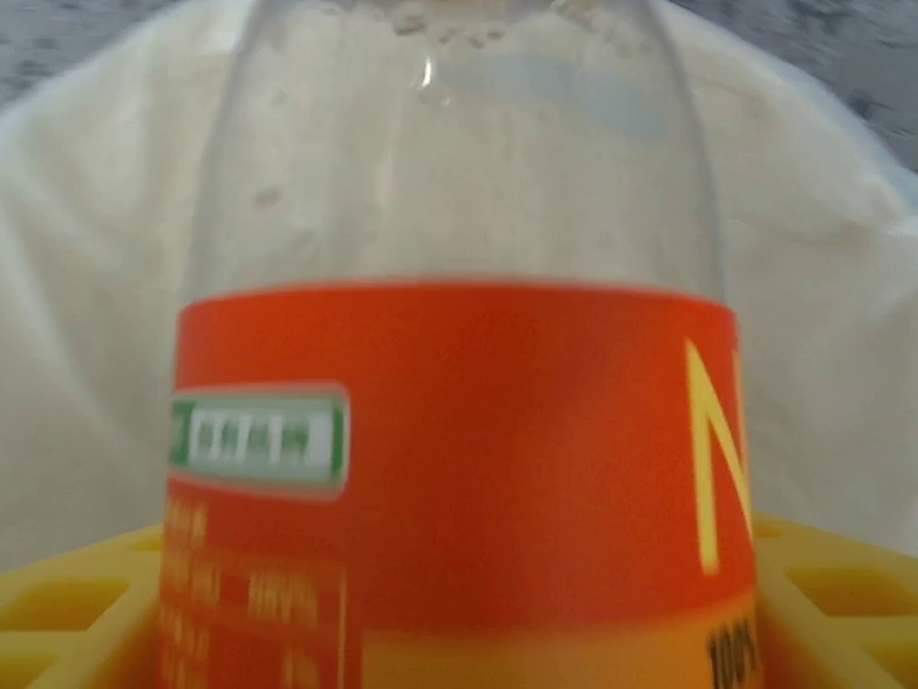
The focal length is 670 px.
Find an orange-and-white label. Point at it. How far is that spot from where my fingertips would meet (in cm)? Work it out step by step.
Where the fingertips would meet: at (455, 533), depth ≈ 9.3 cm
Orange-and-white label: at (442, 485), depth ≈ 4.9 cm
Ahead = object depth - fingertip depth = 4.9 - 9.3 = -4.4 cm
Right of the fingertips ≈ -0.1 cm
Down from the fingertips ≈ -2.0 cm
Distance = sqrt(ahead^2 + right^2 + down^2) = sqrt((-4.4)^2 + (-0.1)^2 + (-2.0)^2) = 4.8 cm
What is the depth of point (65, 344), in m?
0.215
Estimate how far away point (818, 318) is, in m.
0.184
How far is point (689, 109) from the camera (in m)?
0.195
